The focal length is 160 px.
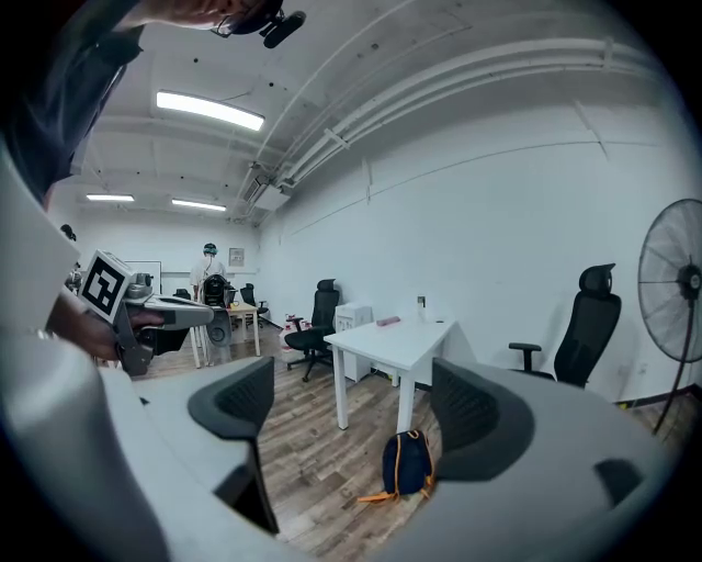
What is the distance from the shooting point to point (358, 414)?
115.1cm

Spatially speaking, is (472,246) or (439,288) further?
(439,288)

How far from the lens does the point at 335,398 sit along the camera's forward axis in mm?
1364

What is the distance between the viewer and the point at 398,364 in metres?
0.635

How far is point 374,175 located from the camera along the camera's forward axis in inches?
71.73

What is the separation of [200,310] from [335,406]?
4.986ft

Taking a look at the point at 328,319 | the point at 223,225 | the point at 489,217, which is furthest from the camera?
the point at 223,225

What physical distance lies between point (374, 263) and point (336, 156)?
193.2 centimetres

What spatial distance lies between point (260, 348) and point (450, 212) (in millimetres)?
3272

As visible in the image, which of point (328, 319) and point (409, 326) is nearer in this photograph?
point (409, 326)

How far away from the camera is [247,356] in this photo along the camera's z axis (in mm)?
2165

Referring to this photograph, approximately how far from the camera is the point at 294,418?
3.509 feet

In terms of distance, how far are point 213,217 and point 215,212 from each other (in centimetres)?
35.6

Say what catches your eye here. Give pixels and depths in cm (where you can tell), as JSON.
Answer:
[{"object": "backpack", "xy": [408, 463]}, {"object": "table", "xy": [393, 341], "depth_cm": 89.6}]

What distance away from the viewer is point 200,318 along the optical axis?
19.1 centimetres

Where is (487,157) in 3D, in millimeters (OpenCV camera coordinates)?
(1149, -1028, 979)

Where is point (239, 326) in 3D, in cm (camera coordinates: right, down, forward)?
(-294.8, 125.8, 378.5)

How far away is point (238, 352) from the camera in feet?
7.378
